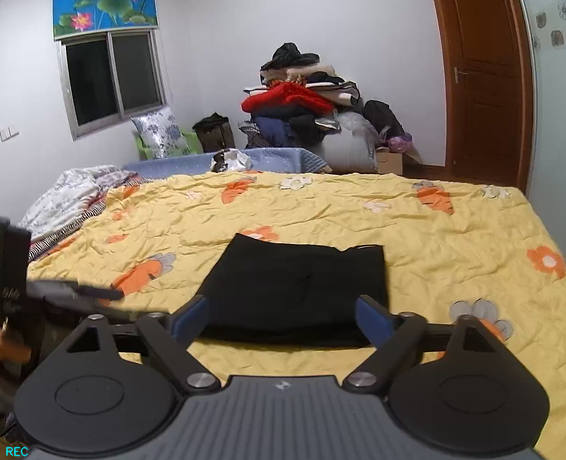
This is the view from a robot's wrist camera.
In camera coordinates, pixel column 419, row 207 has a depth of 56.3 centimeters.
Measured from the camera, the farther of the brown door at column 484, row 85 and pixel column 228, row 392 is the brown door at column 484, row 85.
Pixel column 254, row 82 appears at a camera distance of 257.8 centimeters.
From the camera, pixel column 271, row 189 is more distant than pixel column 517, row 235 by 40.2 centimeters.
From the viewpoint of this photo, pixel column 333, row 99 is 198.9 centimeters away.
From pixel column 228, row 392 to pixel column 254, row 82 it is 299.5 centimeters.
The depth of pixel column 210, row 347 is 32.7 centimeters.
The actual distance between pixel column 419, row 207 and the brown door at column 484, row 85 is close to 217.0 centimeters.
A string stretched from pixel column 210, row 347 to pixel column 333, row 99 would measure 210.8 centimeters.
